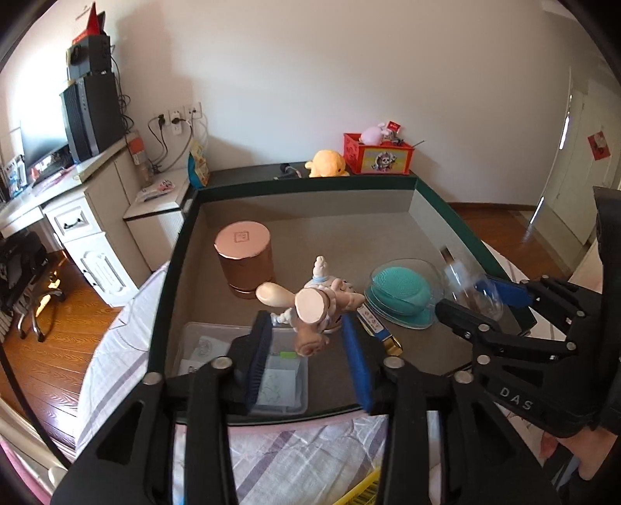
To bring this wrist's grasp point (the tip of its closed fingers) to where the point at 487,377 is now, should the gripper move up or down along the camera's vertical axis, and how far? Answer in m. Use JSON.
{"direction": "down", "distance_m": 0.019}

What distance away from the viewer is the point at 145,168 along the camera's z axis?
0.95 meters

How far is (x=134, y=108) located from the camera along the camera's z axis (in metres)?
0.81

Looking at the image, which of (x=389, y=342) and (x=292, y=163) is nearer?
(x=389, y=342)

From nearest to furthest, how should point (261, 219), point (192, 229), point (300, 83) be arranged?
point (192, 229) < point (261, 219) < point (300, 83)

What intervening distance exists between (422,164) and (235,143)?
1.18 meters

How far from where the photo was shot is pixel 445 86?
3.311ft

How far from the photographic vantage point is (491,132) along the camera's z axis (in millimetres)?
1244

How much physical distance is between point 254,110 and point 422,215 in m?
1.06

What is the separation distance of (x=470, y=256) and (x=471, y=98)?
1678 millimetres

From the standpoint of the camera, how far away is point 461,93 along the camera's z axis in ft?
3.40

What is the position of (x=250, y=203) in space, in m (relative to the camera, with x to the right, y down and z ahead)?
(-0.063, -0.061, 0.271)

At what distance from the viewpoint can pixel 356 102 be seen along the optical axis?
106.3cm

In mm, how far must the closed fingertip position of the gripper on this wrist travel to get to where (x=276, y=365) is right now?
38

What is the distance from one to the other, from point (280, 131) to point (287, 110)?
117 mm

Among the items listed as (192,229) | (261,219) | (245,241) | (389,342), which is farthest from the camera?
(261,219)

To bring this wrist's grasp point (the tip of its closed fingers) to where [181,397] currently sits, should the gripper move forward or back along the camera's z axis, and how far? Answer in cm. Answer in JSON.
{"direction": "back", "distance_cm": 7.0}

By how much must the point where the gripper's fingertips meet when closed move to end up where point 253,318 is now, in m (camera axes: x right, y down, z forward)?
(-0.044, 0.019, 0.064)

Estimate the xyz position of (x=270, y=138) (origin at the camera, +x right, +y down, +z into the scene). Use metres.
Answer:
(-0.177, -0.604, 1.124)

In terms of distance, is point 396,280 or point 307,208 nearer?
point 396,280

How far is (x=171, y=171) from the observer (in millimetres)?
1062

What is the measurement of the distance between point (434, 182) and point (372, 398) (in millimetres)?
1802

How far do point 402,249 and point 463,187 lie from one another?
1.84 metres

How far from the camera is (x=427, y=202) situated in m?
0.27

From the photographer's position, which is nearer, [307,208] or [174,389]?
[174,389]

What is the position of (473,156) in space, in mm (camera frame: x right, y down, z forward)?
(1293, -758, 1385)

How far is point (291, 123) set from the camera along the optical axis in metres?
1.09
